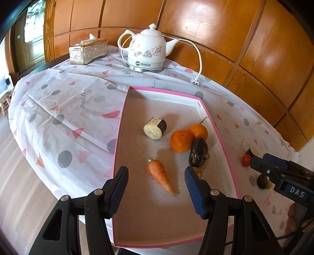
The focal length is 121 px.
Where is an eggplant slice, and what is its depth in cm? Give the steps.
Pixel: (155, 128)
Edge pixels: (147, 136), (164, 120)
Apparent span = √((164 − 147)² + (136 − 120)²) = 23 px
Actual span ≈ 4.0 cm
Depth = focal length × actual span ÷ apparent span = 121 × 4.0 ÷ 23 = 21.0 cm
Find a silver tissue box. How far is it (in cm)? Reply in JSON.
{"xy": [88, 51], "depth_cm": 35.2}
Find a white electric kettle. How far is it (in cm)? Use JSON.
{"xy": [147, 53], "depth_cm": 33.8}
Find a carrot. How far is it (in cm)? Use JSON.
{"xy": [159, 174], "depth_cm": 15.5}
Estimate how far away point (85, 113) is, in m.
0.218
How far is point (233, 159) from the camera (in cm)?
23.2
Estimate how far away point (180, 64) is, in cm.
46.5
